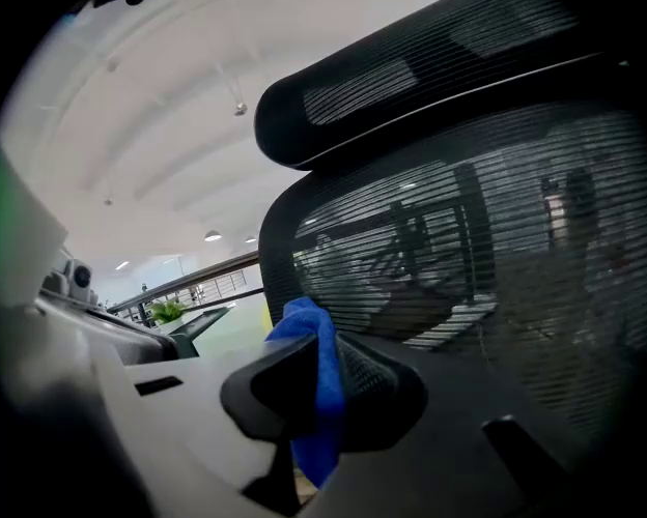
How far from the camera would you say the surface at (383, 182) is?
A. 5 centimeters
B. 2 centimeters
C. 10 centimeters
C

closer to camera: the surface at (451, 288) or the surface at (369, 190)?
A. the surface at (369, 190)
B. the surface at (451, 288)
B

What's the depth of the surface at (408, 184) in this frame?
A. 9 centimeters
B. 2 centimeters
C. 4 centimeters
A

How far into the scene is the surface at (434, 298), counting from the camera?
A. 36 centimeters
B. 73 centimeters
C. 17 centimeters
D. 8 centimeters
D

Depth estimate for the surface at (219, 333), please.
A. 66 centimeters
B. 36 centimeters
B

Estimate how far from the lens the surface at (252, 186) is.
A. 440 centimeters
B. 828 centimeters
A

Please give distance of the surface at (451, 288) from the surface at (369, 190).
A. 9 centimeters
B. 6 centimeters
A

